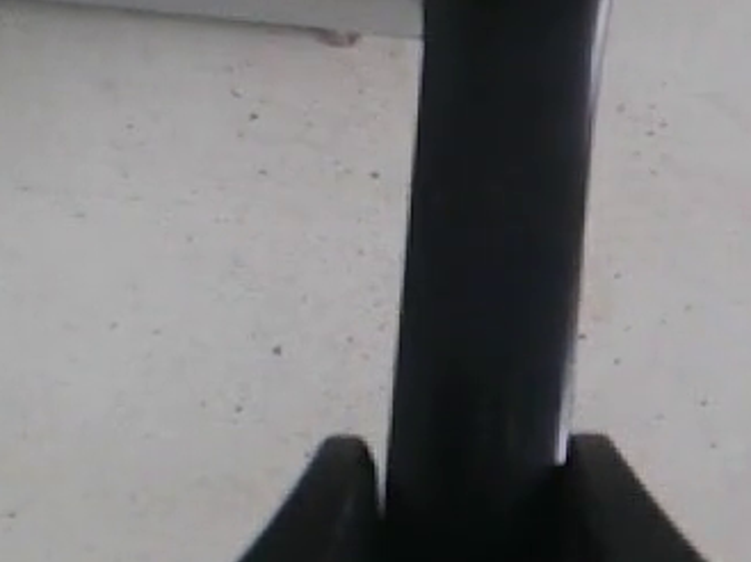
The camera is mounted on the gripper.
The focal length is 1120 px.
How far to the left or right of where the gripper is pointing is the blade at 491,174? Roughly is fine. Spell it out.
Right three millimetres
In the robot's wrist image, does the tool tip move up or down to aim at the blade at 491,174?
Up
